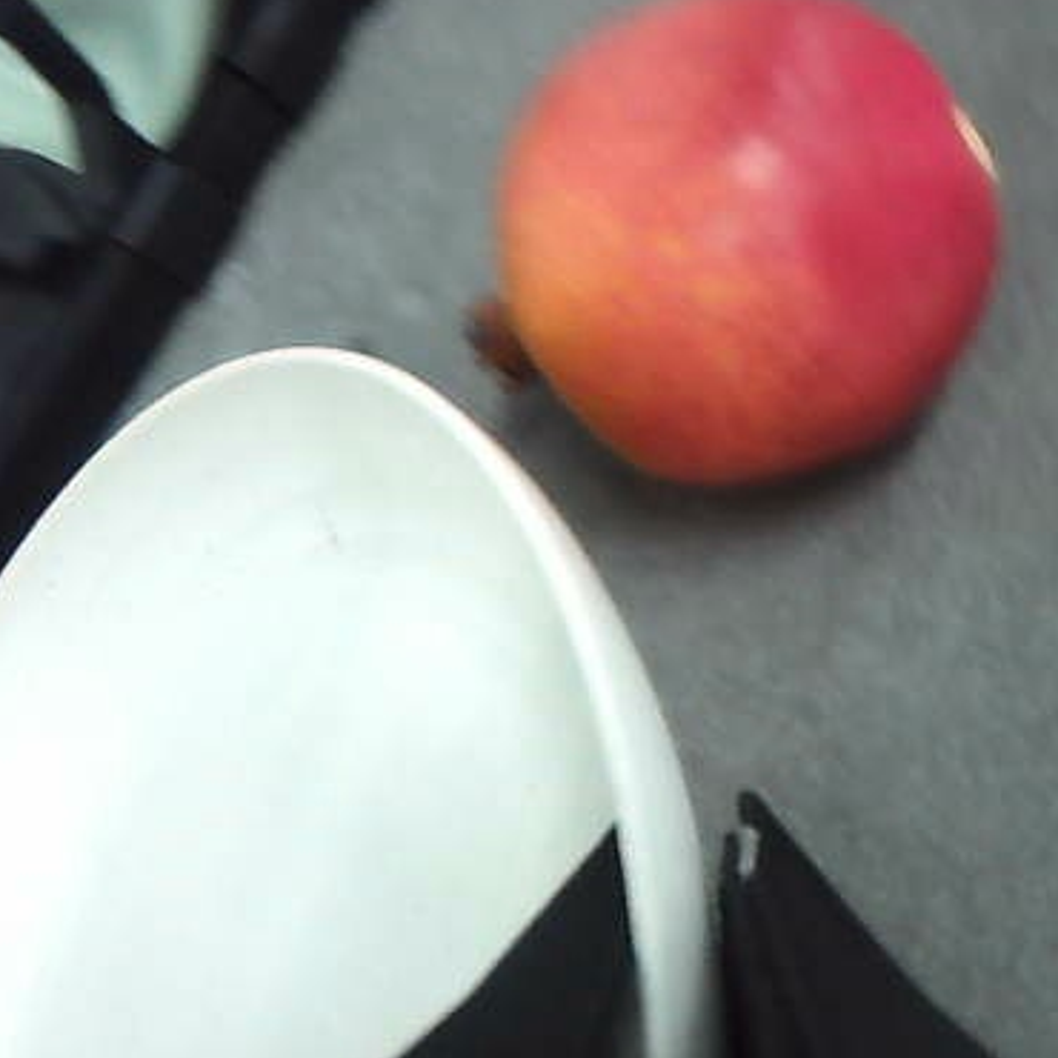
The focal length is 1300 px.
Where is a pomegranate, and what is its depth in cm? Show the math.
Position in the image: (750, 230)
Opposite edges: (599, 436), (889, 25)
Span in pixels = sqrt((889 - 599)^2 + (436 - 25)^2) = 503 px
Actual span ≈ 7.4 cm
Distance = focal length * actual span / span in pixels = 1300 * 7.4 / 503 = 19.1 cm
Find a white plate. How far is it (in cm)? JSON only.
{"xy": [287, 819], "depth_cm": 19.9}
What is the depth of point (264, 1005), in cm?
19.1
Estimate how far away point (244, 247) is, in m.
0.320
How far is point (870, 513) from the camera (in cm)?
22.7
